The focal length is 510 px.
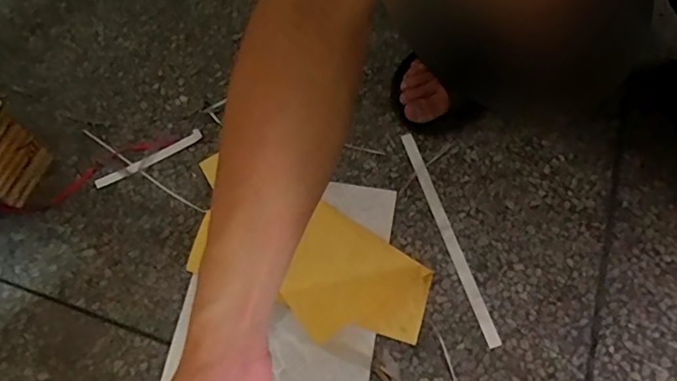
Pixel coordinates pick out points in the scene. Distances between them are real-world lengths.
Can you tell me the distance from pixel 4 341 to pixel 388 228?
42.8 cm

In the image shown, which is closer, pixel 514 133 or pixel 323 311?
pixel 323 311

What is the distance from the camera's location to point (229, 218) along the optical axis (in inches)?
12.99

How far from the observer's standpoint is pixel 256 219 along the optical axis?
13.05 inches

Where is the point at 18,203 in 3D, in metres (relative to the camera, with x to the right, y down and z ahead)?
(-0.377, 0.016, 0.601)

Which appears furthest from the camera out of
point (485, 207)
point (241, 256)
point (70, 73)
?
point (70, 73)

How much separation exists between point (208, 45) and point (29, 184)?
0.284 metres

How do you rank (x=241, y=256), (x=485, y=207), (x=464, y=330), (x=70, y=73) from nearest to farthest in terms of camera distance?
(x=241, y=256), (x=464, y=330), (x=485, y=207), (x=70, y=73)

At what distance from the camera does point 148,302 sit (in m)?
0.551

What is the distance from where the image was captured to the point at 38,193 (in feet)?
1.995

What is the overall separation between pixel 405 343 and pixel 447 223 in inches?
5.50

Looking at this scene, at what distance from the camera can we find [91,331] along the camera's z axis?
1.776ft

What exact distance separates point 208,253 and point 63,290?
1.079 ft

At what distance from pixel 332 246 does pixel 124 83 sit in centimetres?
36.7

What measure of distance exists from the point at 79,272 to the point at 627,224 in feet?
1.993

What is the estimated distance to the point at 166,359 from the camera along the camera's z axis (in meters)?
0.522

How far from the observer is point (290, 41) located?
1.043 feet

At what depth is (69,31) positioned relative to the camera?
71.7 centimetres

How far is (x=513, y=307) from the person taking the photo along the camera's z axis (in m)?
0.527

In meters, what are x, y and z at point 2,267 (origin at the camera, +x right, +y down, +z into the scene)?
(-0.380, 0.086, 0.575)

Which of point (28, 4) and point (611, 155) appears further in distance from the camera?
point (28, 4)

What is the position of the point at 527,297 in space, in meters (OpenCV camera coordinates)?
(0.197, 0.111, 0.531)

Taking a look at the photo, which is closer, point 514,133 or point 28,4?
point 514,133
